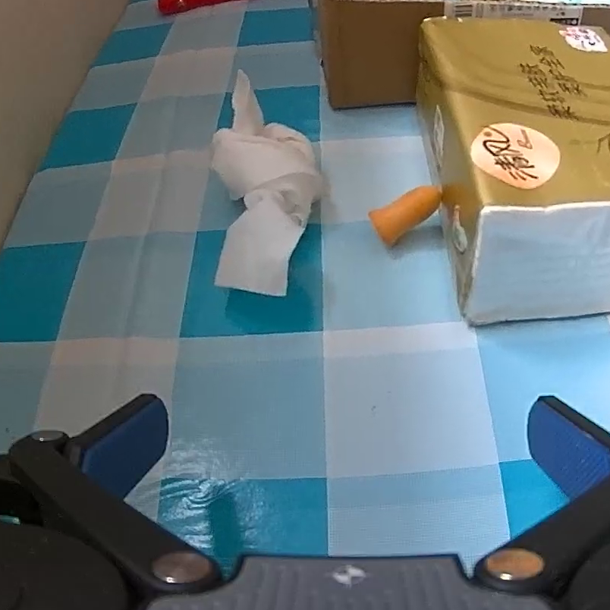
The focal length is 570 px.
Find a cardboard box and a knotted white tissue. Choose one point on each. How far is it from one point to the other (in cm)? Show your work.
Cardboard box: at (580, 204), depth ≈ 16.2 cm
Knotted white tissue: at (263, 162), depth ≈ 22.6 cm
Gap in the image plane ≈ 10.8 cm
Depth gap = 22.6 − 16.2 = 6.4 cm
Distance = √(gap in the image plane² + depth gap²) = √(10.8² + 6.4²) = 12.6 cm
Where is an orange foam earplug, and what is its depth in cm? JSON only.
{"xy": [402, 214], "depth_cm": 22.5}
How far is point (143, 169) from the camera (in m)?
0.276
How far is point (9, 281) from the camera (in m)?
0.233
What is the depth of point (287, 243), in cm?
21.0
